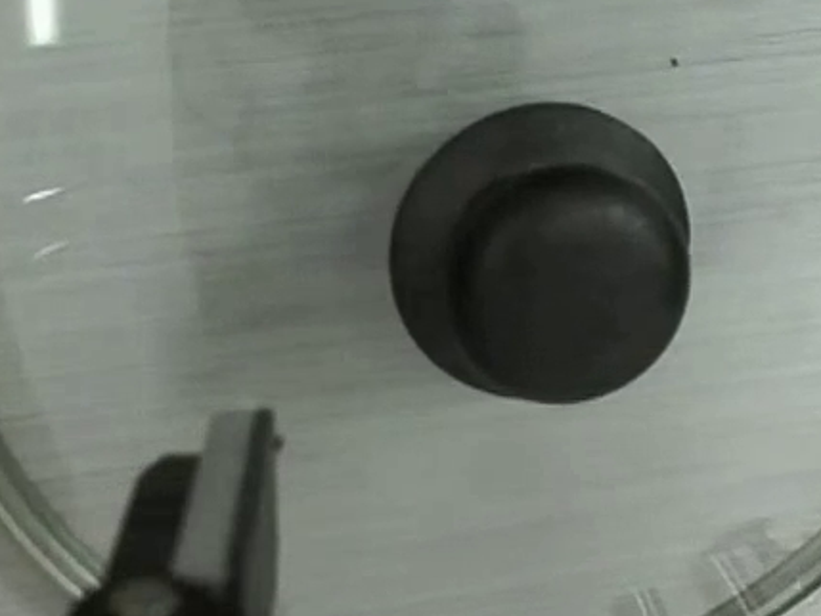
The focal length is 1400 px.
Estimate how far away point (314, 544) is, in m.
0.332
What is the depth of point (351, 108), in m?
0.302
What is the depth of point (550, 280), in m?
0.253
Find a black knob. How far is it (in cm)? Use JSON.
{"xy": [544, 230], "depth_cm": 25.0}
